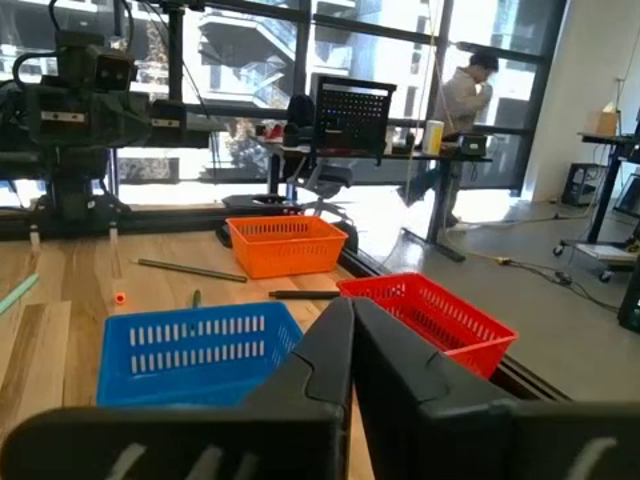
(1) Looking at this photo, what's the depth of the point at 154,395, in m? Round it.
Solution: 0.35 m from the camera.
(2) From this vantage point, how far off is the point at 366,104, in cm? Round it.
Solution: I'd estimate 246 cm.
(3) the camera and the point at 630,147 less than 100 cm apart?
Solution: no
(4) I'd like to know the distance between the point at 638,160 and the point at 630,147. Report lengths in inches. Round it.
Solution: My estimate is 4 in.
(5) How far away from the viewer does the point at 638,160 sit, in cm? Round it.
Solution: Approximately 297 cm.
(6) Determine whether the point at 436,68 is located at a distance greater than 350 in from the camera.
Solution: no
